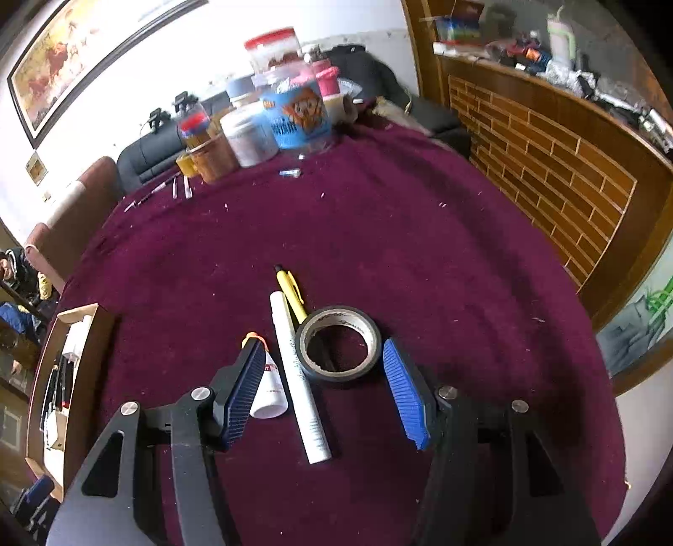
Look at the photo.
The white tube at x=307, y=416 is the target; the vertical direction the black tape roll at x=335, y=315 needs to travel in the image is down.
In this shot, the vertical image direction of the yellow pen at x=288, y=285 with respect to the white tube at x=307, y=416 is up.
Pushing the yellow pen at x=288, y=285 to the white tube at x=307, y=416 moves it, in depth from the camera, closer
